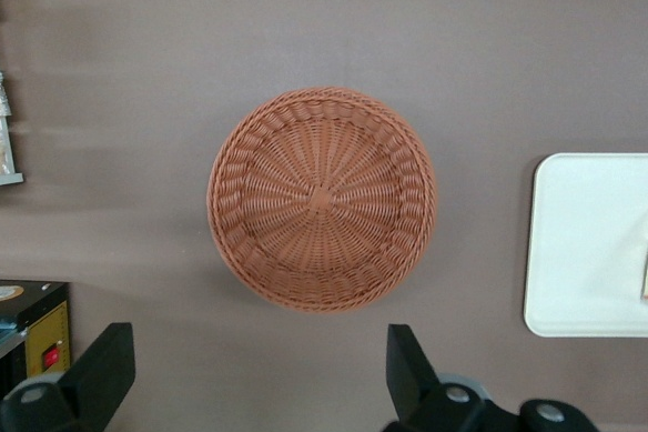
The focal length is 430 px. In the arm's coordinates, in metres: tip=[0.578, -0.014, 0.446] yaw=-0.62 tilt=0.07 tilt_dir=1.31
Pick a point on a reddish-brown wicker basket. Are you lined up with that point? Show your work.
Reddish-brown wicker basket: at (321, 197)
Where the gripper would land: (292, 197)
Offset right in the image ≈ 0.039 m
Offset up in the image ≈ 0.001 m
Image right, in the arm's axes = (cos(yaw), sin(yaw)) = (cos(-0.62), sin(-0.62)) = (0.814, -0.581)
Image up, in the arm's axes = (-sin(yaw), cos(yaw)) = (0.581, 0.814)
Move = offset right * image right + offset up * image up = 0.039 * (0.814, -0.581) + 0.001 * (0.581, 0.814) = (0.032, -0.022) m
Goal = tip + move = (0.578, -0.014) + (0.032, -0.022) = (0.610, -0.036) m
Distance to move = sqrt(0.032^2 + (-0.022)^2) = 0.039 m
Lined up (within 0.02 m)? 0.039 >= 0.02, so no
